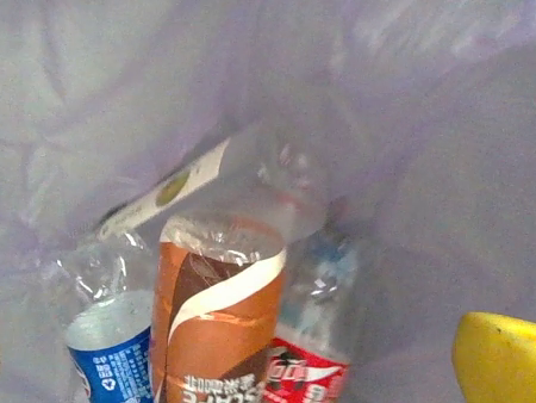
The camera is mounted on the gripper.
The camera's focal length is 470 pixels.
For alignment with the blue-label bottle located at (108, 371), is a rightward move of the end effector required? No
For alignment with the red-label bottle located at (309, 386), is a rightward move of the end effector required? Yes
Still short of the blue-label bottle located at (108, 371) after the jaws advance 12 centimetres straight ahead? No
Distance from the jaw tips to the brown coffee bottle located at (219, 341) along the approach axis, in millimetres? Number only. 72
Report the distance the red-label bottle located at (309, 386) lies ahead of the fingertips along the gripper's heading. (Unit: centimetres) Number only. 10
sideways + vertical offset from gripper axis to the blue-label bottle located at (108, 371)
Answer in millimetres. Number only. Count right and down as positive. [-56, 118]
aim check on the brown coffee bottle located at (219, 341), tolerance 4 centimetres No
